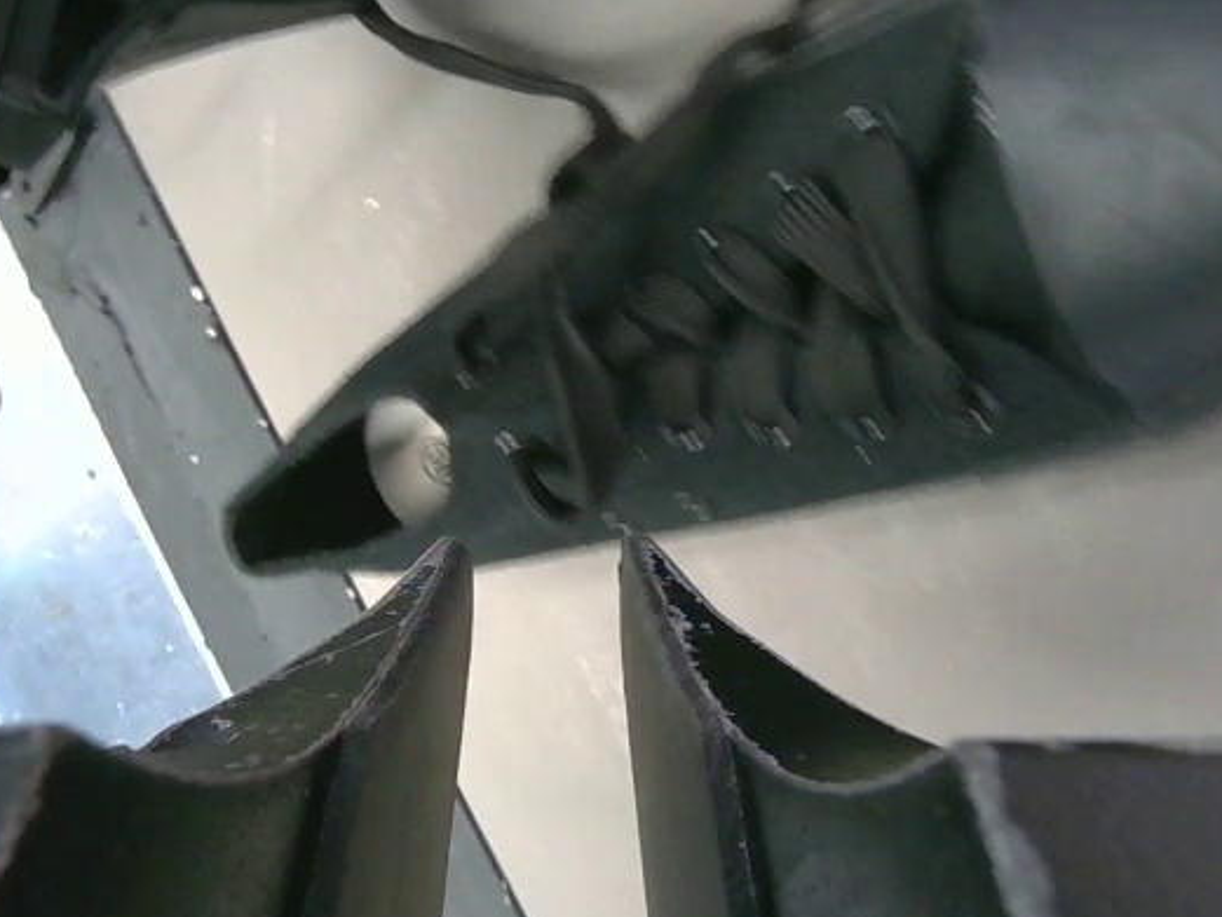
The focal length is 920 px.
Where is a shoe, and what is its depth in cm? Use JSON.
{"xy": [981, 221], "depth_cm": 13.6}
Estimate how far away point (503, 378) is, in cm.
17.3
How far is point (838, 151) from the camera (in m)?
0.15
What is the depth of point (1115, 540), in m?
0.18
